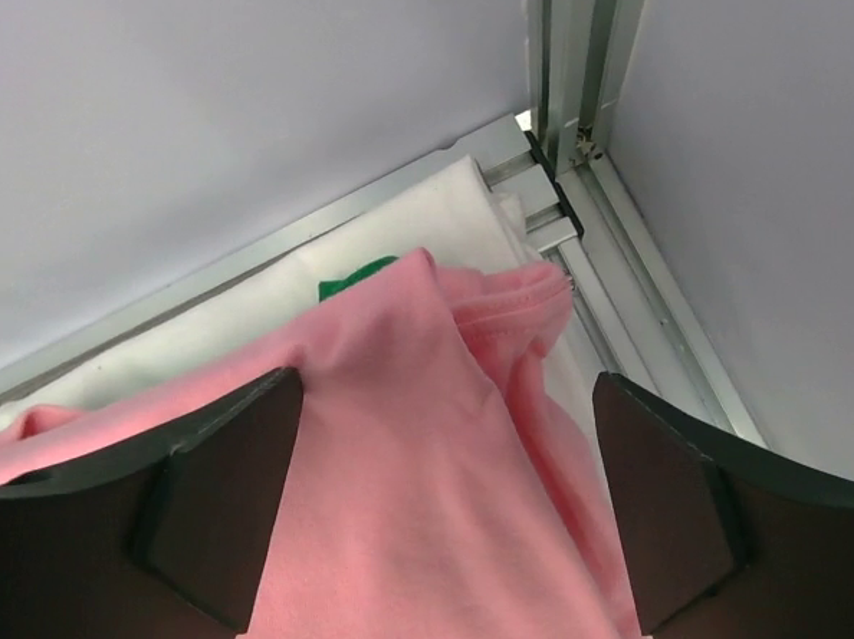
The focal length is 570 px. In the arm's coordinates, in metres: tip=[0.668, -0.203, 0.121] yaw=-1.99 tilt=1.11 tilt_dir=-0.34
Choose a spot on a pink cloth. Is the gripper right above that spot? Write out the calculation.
Pink cloth: at (446, 534)
Where the gripper would land: (449, 391)
Error right in the image ≈ -0.002 m
Error up in the image ≈ -0.039 m
Image right, in the arm's axes = (cos(yaw), sin(yaw)) = (cos(-1.99), sin(-1.99)) = (-0.407, -0.913)
Image up, in the arm's axes = (-sin(yaw), cos(yaw)) = (0.913, -0.407)
Move = error right × image right + error up × image up = -0.002 × (-0.407, -0.913) + (-0.039) × (0.913, -0.407) = (-0.035, 0.018) m
Goal = tip + move = (0.668, -0.203) + (-0.035, 0.018) = (0.633, -0.185) m
Length of the move = √((-0.035)² + 0.018²) = 0.039 m
Lined up (within 0.02 m)? 0.039 ≥ 0.02, so no
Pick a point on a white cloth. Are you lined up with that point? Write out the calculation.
White cloth: at (449, 213)
Where the gripper would land: (449, 391)
Error right in the image ≈ -0.007 m
Error up in the image ≈ 0.072 m
Image right, in the arm's axes = (cos(yaw), sin(yaw)) = (cos(-1.99), sin(-1.99)) = (-0.407, -0.913)
Image up, in the arm's axes = (-sin(yaw), cos(yaw)) = (0.913, -0.407)
Move = error right × image right + error up × image up = -0.007 × (-0.407, -0.913) + 0.072 × (0.913, -0.407) = (0.069, -0.023) m
Goal = tip + move = (0.668, -0.203) + (0.069, -0.023) = (0.737, -0.226) m
Length of the move = √(0.069² + (-0.023)²) = 0.073 m
Lined up (within 0.02 m)? 0.073 ≥ 0.02, so no
